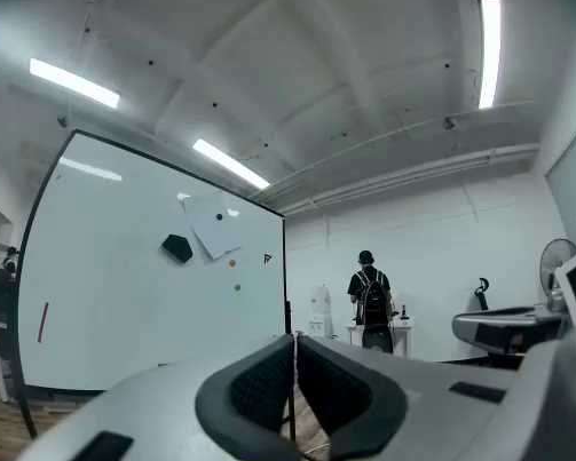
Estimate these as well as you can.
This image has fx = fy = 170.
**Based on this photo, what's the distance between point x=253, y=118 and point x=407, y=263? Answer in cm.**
337.7 centimeters

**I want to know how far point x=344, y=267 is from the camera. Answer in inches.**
116.7 inches

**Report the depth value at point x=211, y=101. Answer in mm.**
2210 millimeters

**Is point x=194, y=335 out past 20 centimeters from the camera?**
Yep

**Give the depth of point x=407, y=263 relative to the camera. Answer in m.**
2.351 meters

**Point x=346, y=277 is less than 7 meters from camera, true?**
Yep

